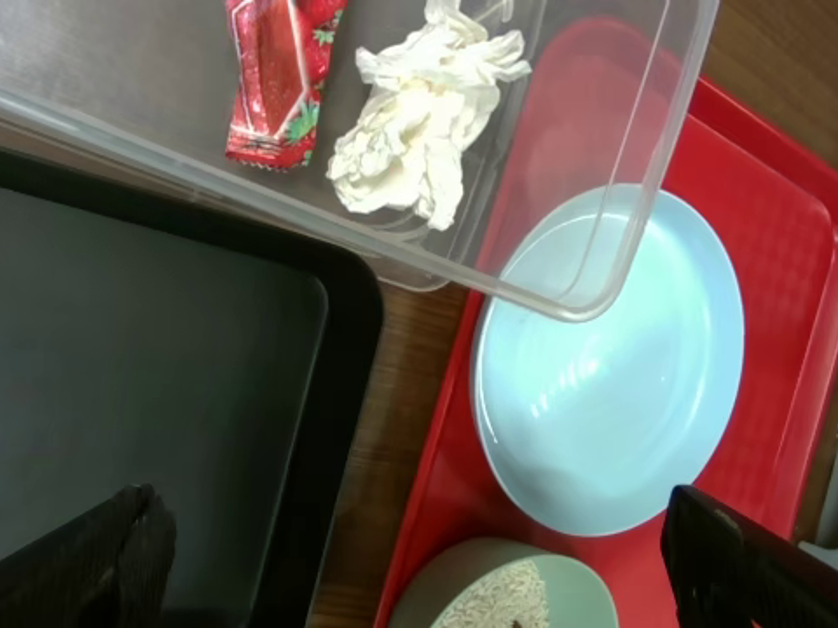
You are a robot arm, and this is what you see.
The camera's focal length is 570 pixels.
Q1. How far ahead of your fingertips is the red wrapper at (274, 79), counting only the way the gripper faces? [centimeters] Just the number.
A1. 15.2

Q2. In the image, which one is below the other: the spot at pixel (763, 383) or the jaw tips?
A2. the jaw tips

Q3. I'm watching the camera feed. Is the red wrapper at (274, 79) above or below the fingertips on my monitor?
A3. above

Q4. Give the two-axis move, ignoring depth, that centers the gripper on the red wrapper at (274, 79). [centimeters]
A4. left by 5.2, up by 5.9

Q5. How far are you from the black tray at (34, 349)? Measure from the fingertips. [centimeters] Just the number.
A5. 17.2

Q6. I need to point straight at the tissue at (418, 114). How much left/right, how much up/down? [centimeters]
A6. right by 0.1, up by 4.7

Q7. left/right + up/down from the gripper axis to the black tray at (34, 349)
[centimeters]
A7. left by 13.5, down by 2.6

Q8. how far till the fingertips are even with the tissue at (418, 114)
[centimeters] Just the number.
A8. 15.2

